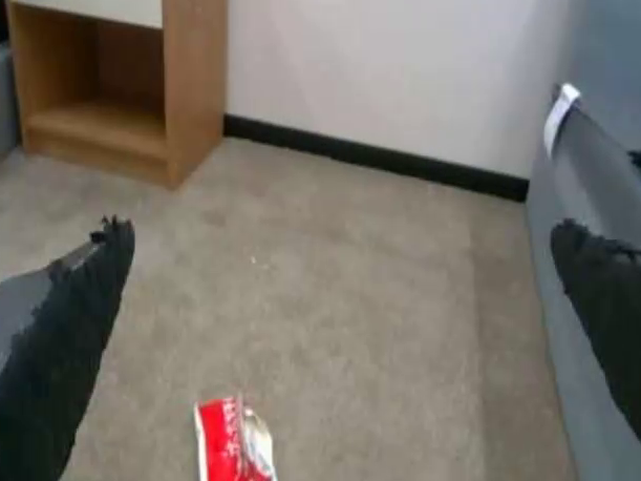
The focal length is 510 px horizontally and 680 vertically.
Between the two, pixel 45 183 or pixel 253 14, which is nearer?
pixel 45 183

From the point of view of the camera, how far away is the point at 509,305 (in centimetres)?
98.9

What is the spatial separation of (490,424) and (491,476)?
3.15 inches

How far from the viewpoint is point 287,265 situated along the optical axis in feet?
3.311

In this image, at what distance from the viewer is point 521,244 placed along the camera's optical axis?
1171 mm

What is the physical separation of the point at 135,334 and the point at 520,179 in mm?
983

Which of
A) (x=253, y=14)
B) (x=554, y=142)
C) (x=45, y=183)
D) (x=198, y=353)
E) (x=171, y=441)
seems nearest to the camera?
(x=171, y=441)

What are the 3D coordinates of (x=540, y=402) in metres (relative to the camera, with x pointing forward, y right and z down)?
(0.801, 0.340, 0.188)

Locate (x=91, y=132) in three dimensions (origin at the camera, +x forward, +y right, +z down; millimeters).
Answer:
(1200, -546, -193)

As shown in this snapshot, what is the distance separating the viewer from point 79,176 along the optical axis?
117.9 centimetres

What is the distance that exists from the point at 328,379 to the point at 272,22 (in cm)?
82.6

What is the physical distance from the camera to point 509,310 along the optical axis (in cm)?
97.8

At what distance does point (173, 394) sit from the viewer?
0.728 m

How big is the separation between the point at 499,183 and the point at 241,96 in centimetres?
71.4

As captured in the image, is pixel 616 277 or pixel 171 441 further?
pixel 171 441

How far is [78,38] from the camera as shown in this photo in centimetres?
134.5

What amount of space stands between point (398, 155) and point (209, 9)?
55.8 centimetres

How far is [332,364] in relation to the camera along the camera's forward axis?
2.658ft

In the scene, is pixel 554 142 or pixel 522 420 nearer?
pixel 522 420

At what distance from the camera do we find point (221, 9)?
4.336 feet

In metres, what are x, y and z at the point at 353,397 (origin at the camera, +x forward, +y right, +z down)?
(0.766, 0.048, 0.175)

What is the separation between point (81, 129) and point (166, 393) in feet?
2.313

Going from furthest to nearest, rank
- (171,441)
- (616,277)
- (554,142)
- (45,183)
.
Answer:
(45,183) > (554,142) > (171,441) > (616,277)
